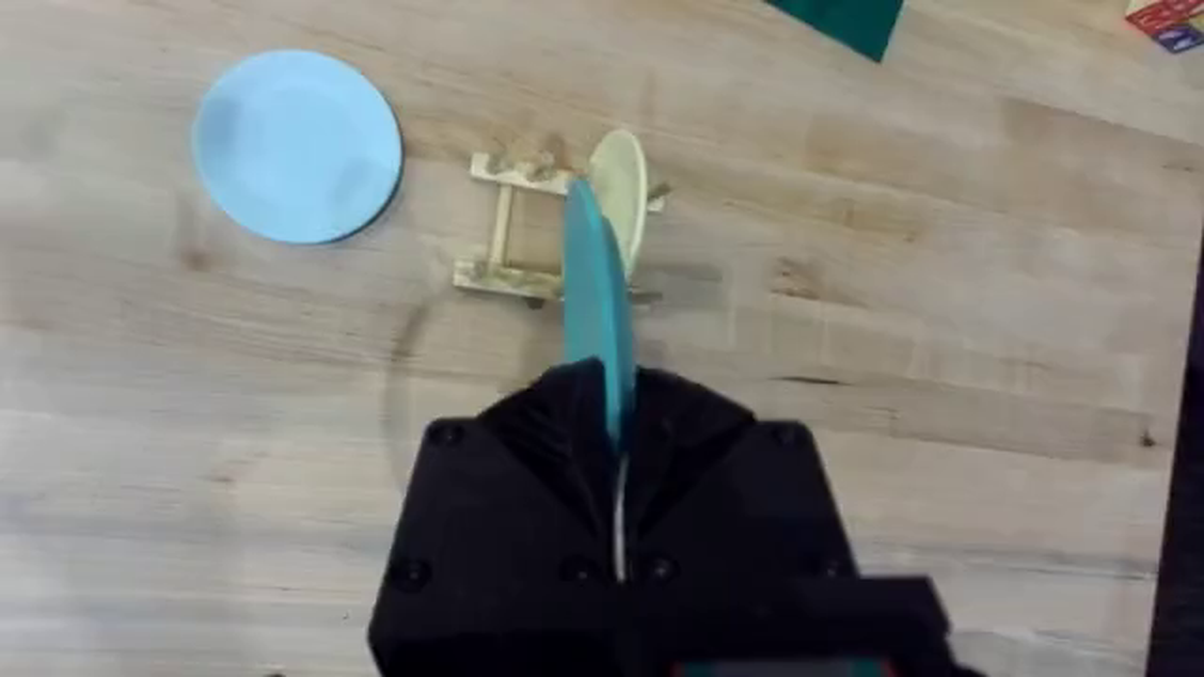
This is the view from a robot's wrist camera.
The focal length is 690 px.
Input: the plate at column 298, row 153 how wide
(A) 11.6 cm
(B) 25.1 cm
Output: (A)
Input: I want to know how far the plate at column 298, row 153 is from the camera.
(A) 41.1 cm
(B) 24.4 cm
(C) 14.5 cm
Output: (A)
